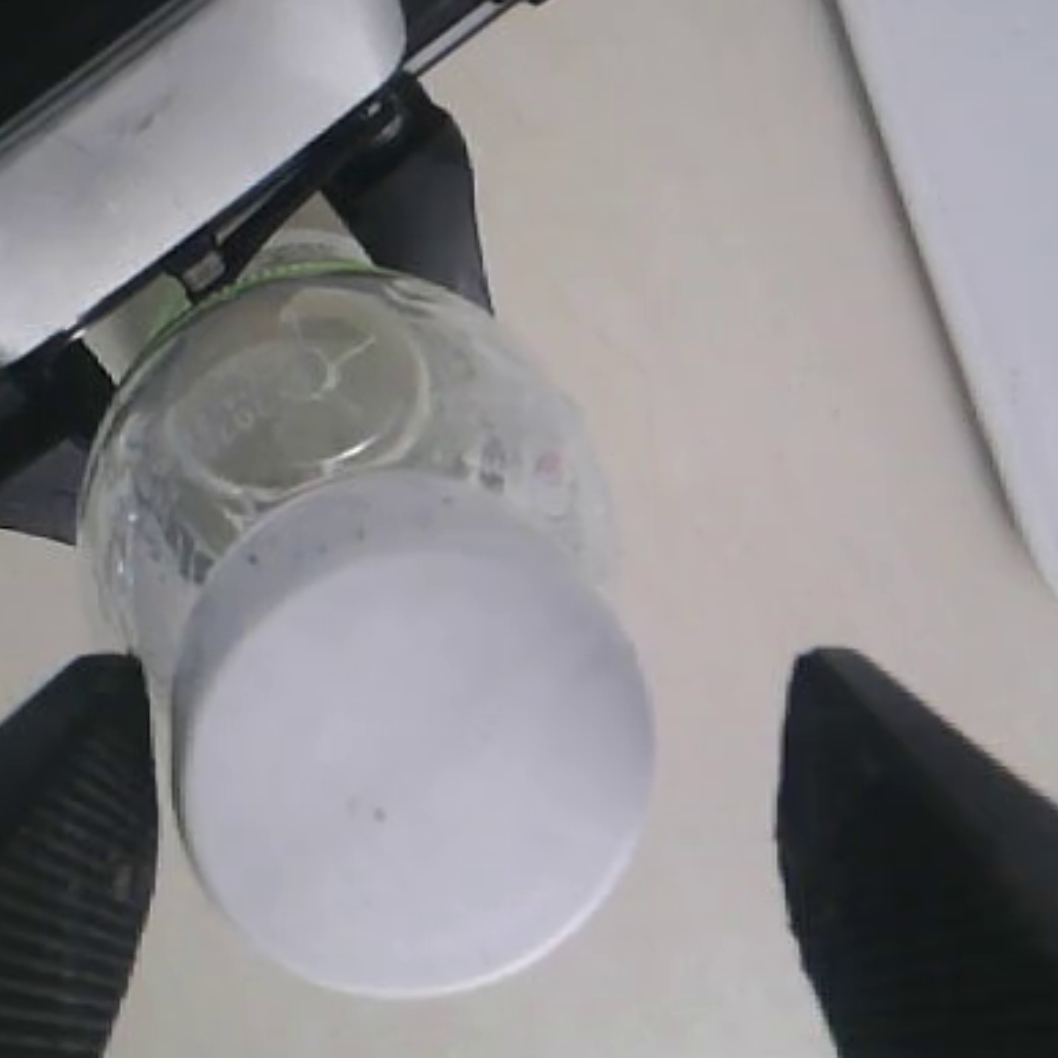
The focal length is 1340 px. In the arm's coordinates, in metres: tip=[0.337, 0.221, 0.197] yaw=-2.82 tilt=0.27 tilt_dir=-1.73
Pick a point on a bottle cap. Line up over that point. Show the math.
Bottle cap: pixel (415, 800)
Going straight down, the gripper lands at: (474, 751)
Offset right in the image ≈ -0.007 m
Offset up in the image ≈ 0.002 m
Image right, in the arm's axes = (cos(yaw), sin(yaw)) = (cos(-2.82), sin(-2.82)) = (-0.949, -0.316)
Image up, in the arm's axes = (-sin(yaw), cos(yaw)) = (0.316, -0.949)
Move = offset right * image right + offset up * image up = -0.007 * (-0.949, -0.316) + 0.002 * (0.316, -0.949) = (0.007, 0.000) m
Target = tip + move = (0.337, 0.221) + (0.007, 0.000) = (0.344, 0.221) m
Length of the move = sqrt(0.007^2 + 0.000^2) = 0.007 m
Lined up to begin with (within 0.02 m)? 0.007 < 0.02, so yes
